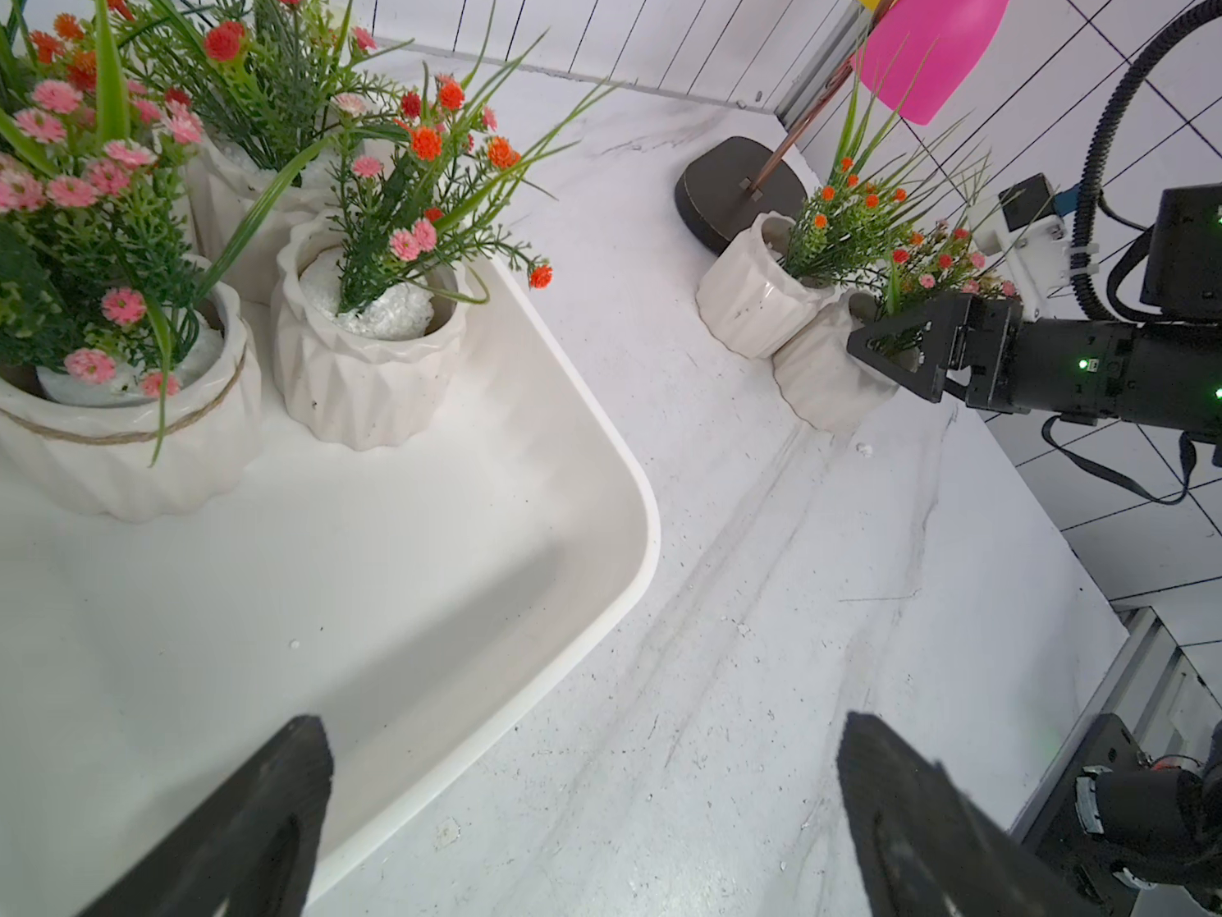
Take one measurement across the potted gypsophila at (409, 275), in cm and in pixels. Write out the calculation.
Real size: about 16.6 cm
Edge pixels: (322, 438), (496, 116)
Size in the image = sqrt((496 - 322)^2 + (438 - 116)^2) = 366 px
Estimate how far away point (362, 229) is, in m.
0.221
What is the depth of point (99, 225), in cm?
15.9
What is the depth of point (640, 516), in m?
0.274
